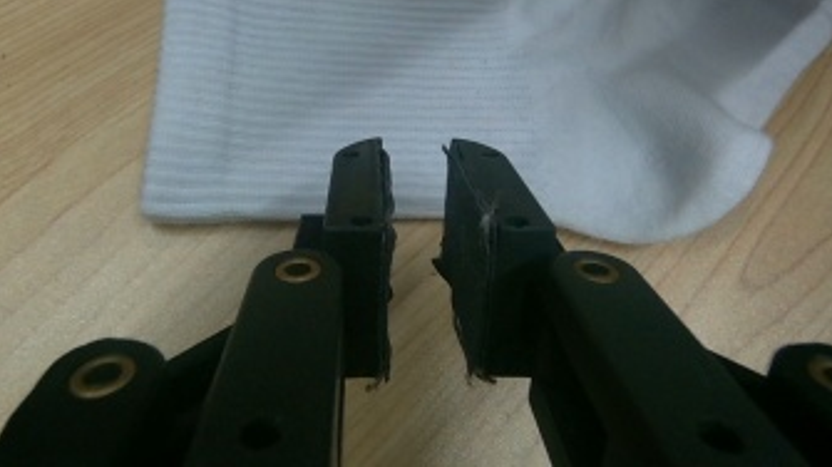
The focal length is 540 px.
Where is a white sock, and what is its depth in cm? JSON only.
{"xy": [398, 73], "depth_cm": 14.6}
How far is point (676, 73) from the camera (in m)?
0.148
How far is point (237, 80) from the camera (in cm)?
14.1
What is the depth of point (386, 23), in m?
0.153
